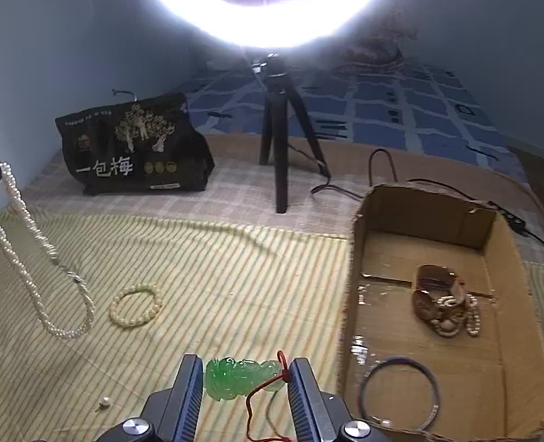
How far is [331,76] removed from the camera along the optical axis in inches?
39.89

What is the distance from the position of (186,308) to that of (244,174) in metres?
0.256

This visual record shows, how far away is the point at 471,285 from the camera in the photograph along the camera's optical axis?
12.29 inches

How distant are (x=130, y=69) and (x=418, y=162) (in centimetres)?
80.2

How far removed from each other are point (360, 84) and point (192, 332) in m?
0.921

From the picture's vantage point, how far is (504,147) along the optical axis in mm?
649

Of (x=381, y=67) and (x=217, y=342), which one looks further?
(x=381, y=67)

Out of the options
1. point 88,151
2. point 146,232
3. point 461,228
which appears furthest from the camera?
point 88,151

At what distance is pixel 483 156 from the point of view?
1.959 feet

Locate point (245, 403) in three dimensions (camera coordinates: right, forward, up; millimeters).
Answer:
(-20, 238, -145)

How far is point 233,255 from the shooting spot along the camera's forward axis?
370 mm

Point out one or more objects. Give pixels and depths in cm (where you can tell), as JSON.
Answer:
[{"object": "cream bead bracelet", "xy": [137, 305]}, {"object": "necklace", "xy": [32, 247]}, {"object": "dark bangle", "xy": [398, 394]}, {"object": "black tripod", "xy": [282, 139], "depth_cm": 42.0}, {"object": "red cord", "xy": [249, 415]}, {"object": "yellow striped cloth", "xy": [238, 269], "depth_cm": 35.4}]

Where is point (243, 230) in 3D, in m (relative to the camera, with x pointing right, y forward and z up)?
(-0.034, 0.390, -0.011)

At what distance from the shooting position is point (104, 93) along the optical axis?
0.769m

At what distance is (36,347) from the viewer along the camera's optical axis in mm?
278

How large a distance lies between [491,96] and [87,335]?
1823mm

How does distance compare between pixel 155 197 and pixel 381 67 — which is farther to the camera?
pixel 381 67

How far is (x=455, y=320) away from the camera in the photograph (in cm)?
28.0
